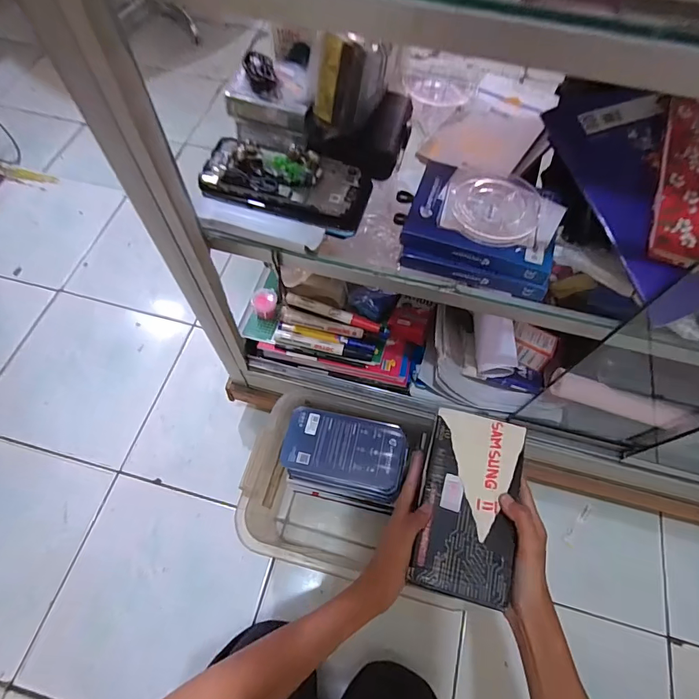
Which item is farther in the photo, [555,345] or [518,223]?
[555,345]

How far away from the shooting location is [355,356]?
1.946ft

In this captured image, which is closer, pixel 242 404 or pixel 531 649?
pixel 531 649

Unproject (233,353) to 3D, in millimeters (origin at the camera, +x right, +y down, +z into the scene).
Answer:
(-154, 5, 559)

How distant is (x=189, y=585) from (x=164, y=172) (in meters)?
0.604

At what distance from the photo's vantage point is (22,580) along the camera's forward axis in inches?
25.23

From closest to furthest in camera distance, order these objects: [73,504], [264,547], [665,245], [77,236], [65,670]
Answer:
[665,245], [264,547], [65,670], [73,504], [77,236]

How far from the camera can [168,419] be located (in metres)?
0.765

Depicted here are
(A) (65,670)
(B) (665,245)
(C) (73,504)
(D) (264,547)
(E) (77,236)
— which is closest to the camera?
(B) (665,245)

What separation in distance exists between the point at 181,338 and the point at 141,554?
0.380 metres

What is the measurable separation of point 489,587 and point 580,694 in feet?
0.307

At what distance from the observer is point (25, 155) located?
1.116 m

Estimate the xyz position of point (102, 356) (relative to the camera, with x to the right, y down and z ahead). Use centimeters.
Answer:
(-47.8, 1.3, 81.6)

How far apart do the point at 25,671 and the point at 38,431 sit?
35.3 cm

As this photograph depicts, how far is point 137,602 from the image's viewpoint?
2.069 feet

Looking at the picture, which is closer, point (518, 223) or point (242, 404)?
point (518, 223)

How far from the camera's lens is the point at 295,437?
60.0 cm

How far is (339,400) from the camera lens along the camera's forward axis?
23.99 inches

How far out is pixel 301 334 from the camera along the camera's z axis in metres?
0.610

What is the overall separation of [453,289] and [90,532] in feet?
2.207

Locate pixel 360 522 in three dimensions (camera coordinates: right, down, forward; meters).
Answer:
(0.017, 0.280, 0.684)

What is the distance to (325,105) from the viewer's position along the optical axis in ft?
1.339

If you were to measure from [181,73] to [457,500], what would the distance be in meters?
1.583
